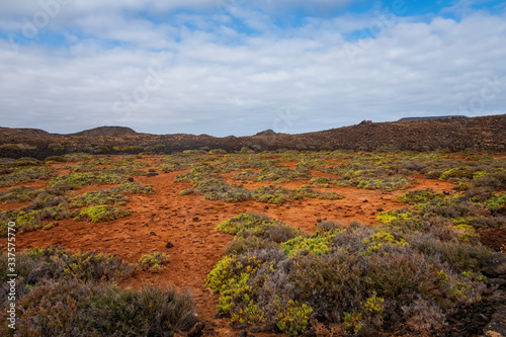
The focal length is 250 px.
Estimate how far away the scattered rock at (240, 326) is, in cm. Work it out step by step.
Opposite edges: (232, 326), (248, 326)
Real span: about 23.3 cm
Apparent span = 248 - 232 = 16 px
Distance from the camera = focal length * real span / apparent span = 250 * 23.3 / 16 = 364.1 cm
